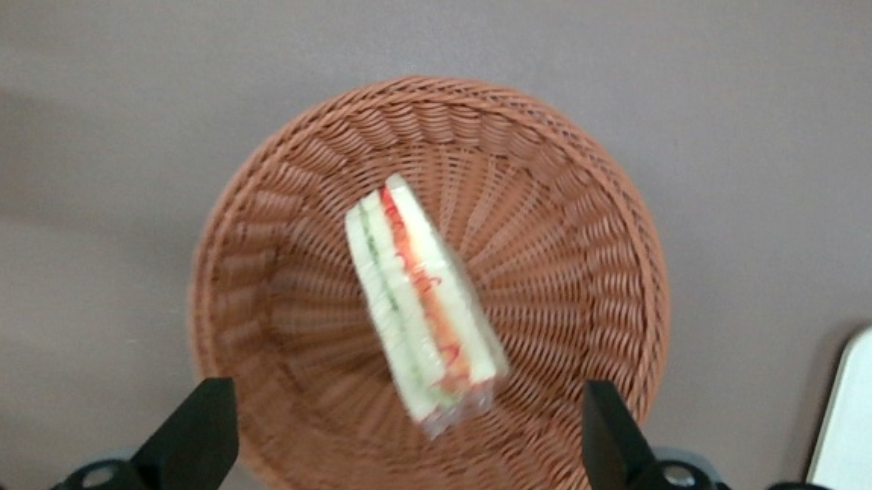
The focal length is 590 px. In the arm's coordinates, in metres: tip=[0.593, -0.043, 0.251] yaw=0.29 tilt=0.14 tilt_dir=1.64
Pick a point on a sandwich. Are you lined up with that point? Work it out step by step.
Sandwich: pixel (420, 307)
Going straight down, the gripper lands at: (424, 291)
Error right in the picture ≈ -0.002 m
Error up in the picture ≈ -0.008 m
Picture right, in the arm's axes = (cos(yaw), sin(yaw)) = (cos(0.29), sin(0.29)) = (0.958, 0.286)
Picture up, in the arm's axes = (-sin(yaw), cos(yaw)) = (-0.286, 0.958)
Move = error right × picture right + error up × picture up = -0.002 × (0.958, 0.286) + (-0.008) × (-0.286, 0.958) = (0.000, -0.008) m
Goal = tip + move = (0.593, -0.043) + (0.000, -0.008) = (0.593, -0.051) m
Distance to move = √(0.000² + (-0.008)²) = 0.008 m
Lined up (within 0.02 m)? 0.008 < 0.02, so yes
